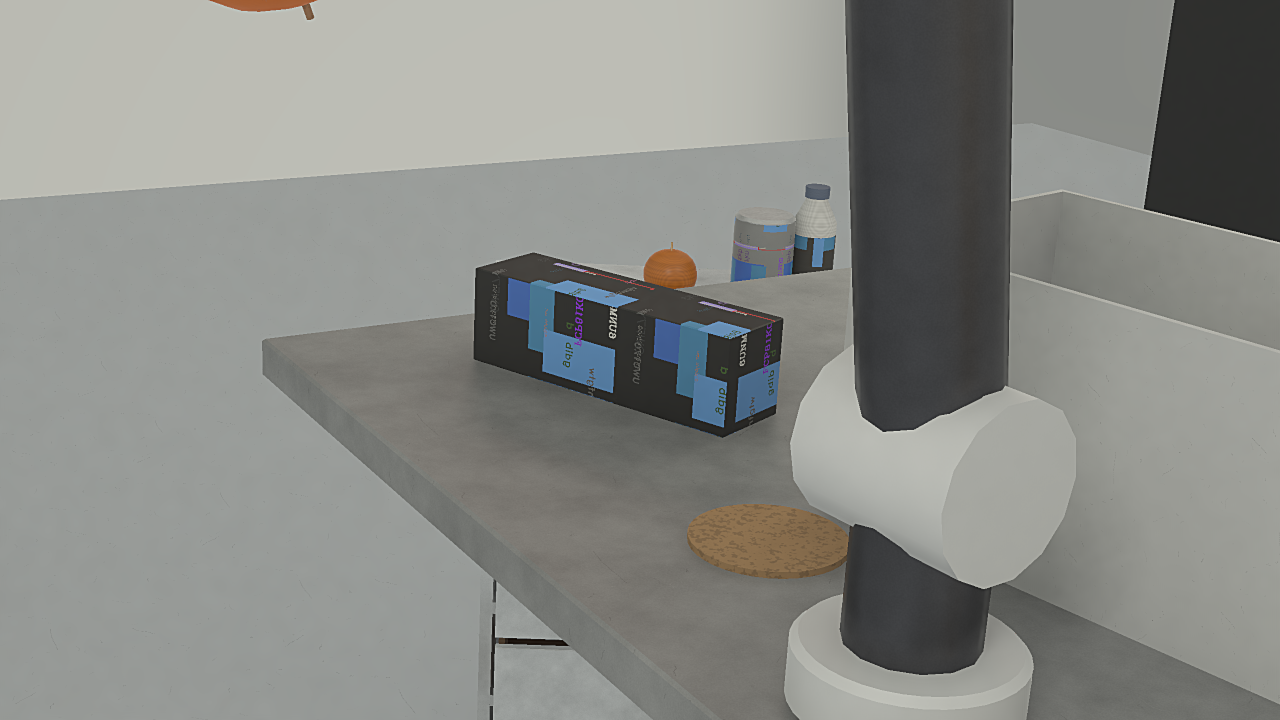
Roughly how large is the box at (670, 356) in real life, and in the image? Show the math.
Actual size ≈ 22.9 cm
Opposite edges: (475, 305), (777, 384)
Apparent size = √((777 − 475)² + (384 − 305)²) = 312 px
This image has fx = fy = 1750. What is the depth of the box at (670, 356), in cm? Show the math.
Distance from the camera = focal length × actual size ÷ apparent size = 1750 × 22.9 ÷ 312 = 128.4 cm
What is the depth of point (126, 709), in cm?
246.7
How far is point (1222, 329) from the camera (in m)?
1.052
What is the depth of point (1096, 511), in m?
0.906
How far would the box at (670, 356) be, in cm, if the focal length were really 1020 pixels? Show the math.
Distance from the camera = focal length × actual size ÷ apparent size = 1020 × 22.9 ÷ 312 = 74.9 cm
